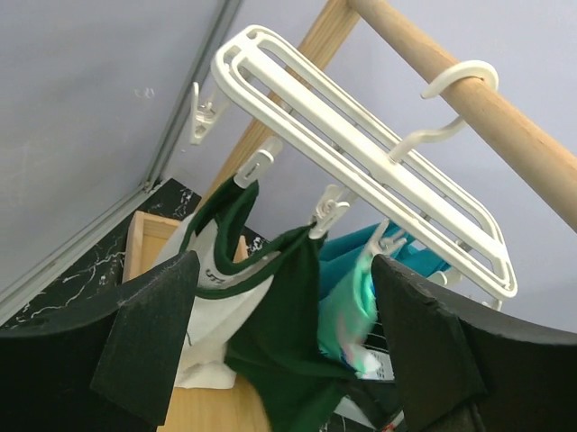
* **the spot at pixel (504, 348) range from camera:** 6.1 cm.
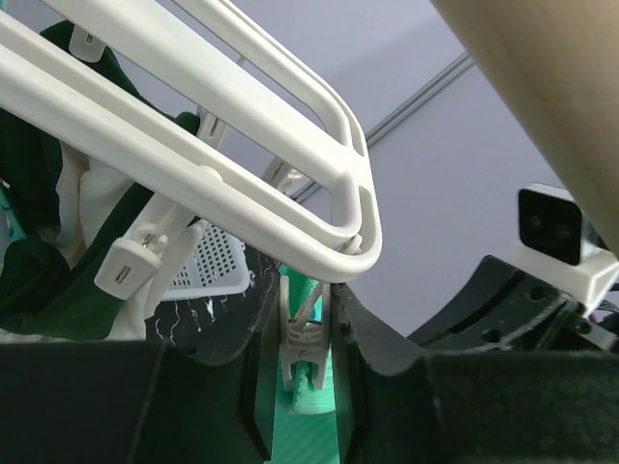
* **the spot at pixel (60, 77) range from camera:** 8.5 cm.
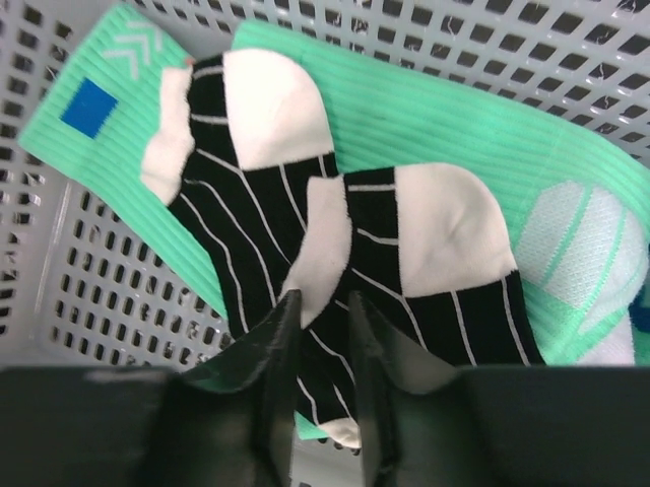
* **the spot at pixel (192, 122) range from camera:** 16.8 cm.
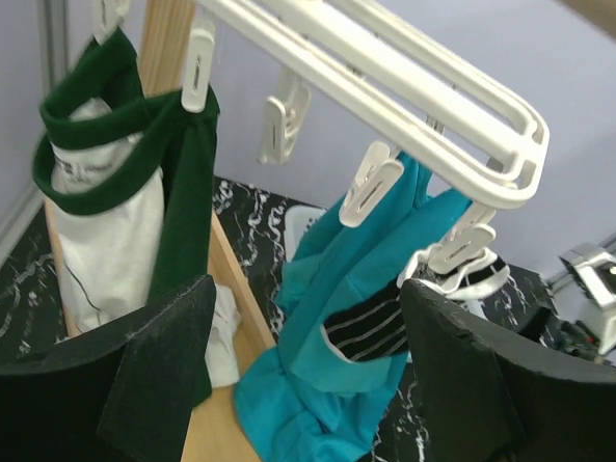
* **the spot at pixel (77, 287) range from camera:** 33.7 cm.
